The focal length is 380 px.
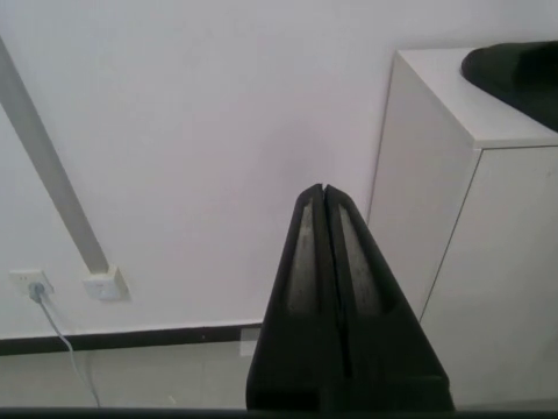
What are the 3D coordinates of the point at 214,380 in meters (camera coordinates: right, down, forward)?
(-0.157, 0.416, 0.931)

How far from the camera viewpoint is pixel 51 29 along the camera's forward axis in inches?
20.08

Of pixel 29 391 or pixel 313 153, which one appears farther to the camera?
pixel 29 391

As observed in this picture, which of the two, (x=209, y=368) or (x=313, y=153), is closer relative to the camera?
(x=313, y=153)

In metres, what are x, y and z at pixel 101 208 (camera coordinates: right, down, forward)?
(-0.320, -0.001, 0.701)

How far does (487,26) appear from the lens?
0.531 meters

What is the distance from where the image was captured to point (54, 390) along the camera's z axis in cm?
93.1

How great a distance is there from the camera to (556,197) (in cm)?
37.2

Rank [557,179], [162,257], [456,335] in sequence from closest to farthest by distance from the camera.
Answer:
1. [557,179]
2. [456,335]
3. [162,257]

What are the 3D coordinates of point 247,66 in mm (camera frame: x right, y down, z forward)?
(-45, -204, 550)

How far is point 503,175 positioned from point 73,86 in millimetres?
564

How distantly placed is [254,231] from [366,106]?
320mm

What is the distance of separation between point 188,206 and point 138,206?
0.089 meters

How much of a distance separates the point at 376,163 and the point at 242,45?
0.975ft

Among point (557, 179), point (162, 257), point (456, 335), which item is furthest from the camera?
point (162, 257)

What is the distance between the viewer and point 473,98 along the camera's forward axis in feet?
1.314

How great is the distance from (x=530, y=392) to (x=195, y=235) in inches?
29.53

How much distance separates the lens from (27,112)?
22.50 inches

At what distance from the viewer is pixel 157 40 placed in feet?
1.712

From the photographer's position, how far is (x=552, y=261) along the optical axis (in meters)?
0.445

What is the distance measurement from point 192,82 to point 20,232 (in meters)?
0.466

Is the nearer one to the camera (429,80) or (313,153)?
(429,80)

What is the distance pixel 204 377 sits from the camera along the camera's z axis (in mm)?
935
